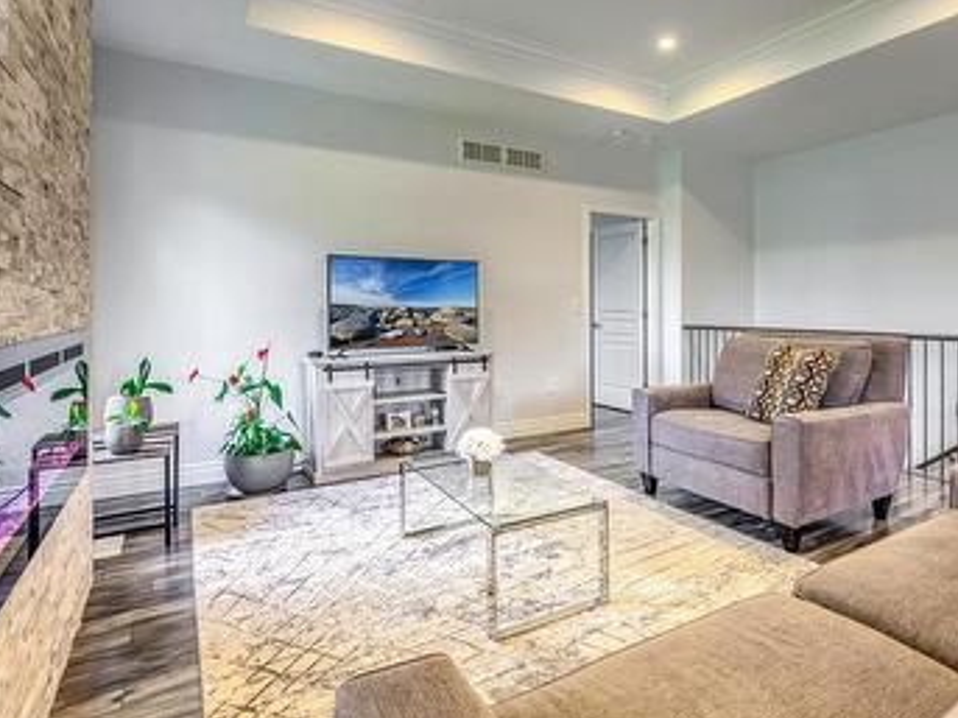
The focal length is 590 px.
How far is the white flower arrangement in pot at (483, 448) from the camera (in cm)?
252.5
